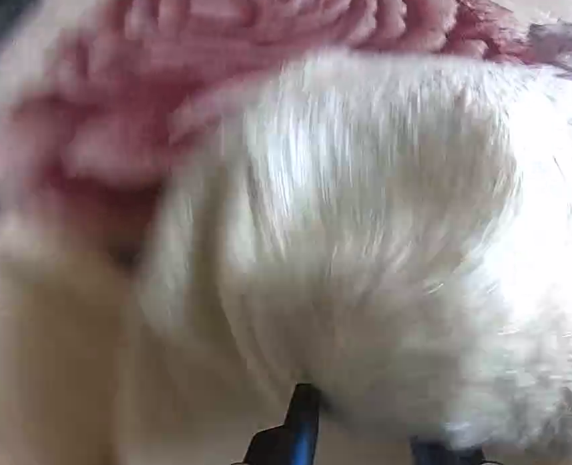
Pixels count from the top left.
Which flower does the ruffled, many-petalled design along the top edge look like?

Rose

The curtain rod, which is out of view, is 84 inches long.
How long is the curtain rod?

The curtain rod is 84 inches long.

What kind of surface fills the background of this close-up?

Soft, patterned fabric

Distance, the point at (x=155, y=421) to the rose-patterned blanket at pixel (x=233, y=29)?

about 346mm

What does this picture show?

A blurry close-up of a pale, fluffy item in front of black gripper tips, with cream material and a pinkish-red floral design behind it.

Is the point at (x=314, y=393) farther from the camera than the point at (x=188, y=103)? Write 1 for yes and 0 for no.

0

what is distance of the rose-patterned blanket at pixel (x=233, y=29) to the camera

about 367mm

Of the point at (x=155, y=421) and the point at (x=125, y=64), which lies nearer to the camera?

the point at (x=155, y=421)

